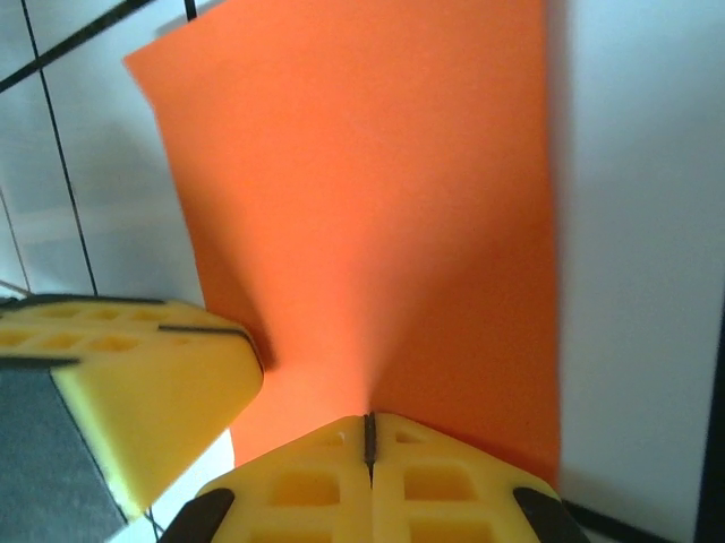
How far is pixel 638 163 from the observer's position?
2.13 inches

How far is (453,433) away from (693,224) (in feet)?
0.168

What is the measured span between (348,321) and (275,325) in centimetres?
2.4

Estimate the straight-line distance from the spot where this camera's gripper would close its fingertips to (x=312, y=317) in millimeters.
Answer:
29

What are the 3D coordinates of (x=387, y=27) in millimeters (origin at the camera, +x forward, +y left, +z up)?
(70, -4, 39)

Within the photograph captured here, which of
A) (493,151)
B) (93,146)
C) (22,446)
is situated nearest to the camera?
(493,151)

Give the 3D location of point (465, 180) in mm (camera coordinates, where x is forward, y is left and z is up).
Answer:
(68, -16, 15)

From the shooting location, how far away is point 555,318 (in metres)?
0.065

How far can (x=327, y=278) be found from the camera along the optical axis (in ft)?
0.302

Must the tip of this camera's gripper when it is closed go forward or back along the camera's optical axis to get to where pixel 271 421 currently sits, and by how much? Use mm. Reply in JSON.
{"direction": "forward", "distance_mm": 26}

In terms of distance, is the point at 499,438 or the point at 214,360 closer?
the point at 499,438

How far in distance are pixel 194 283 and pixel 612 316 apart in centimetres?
10.7

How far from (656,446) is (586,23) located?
0.185 feet

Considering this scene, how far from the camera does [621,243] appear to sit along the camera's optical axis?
2.27 inches

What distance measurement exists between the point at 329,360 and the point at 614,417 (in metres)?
0.056

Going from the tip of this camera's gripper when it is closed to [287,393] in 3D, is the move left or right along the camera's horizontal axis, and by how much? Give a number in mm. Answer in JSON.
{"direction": "left", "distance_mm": 21}

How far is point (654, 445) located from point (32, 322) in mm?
132

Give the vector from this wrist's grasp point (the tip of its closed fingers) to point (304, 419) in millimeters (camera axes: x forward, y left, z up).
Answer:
(17, 16, -1)

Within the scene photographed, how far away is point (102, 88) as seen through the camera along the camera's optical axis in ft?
0.440

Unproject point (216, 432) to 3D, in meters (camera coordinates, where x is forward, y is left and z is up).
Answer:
(0.102, 0.033, -0.036)

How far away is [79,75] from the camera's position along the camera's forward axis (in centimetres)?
14.2

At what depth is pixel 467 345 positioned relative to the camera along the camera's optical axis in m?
0.075

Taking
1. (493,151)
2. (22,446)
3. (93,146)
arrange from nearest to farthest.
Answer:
1. (493,151)
2. (22,446)
3. (93,146)

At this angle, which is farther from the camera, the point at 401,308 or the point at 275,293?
the point at 275,293

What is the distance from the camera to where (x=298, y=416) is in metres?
0.111

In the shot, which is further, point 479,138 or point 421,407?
point 421,407

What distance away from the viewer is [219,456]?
0.149m
